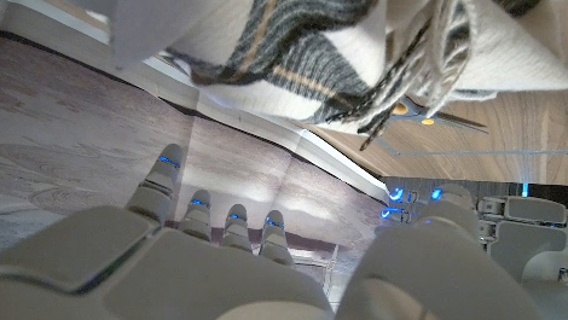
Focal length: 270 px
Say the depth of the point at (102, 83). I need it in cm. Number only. 36.9
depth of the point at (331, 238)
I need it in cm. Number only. 74.8
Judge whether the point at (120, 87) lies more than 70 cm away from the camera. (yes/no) no
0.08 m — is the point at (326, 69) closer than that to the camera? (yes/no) no
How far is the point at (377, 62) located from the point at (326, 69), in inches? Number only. 1.1
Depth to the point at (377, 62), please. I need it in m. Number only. 0.141
